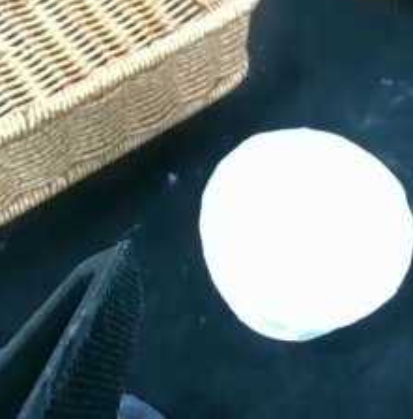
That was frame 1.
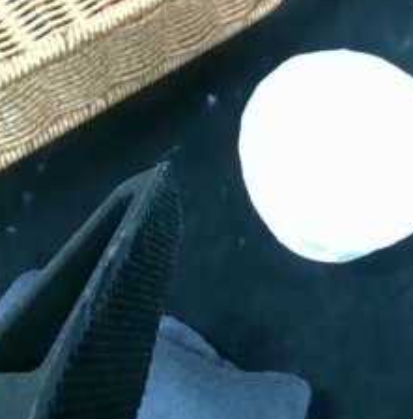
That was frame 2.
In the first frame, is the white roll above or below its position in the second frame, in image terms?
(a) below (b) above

a

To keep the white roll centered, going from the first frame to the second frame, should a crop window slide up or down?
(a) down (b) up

b

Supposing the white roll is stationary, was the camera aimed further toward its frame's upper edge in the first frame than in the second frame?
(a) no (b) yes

b

